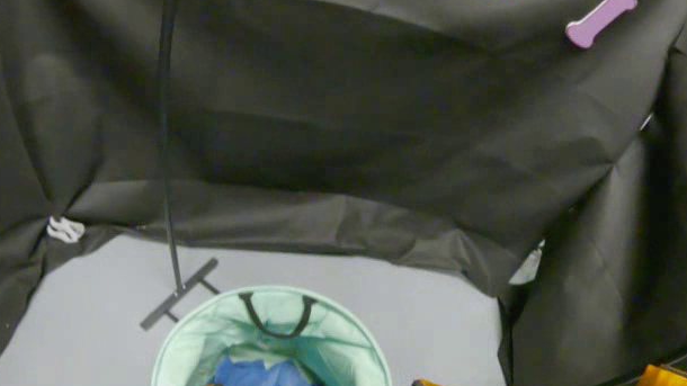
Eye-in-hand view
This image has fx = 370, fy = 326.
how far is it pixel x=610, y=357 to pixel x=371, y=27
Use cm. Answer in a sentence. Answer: I get 110.0 cm.
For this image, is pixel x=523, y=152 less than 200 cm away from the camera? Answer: Yes
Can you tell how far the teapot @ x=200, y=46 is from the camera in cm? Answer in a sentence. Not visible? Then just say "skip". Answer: skip
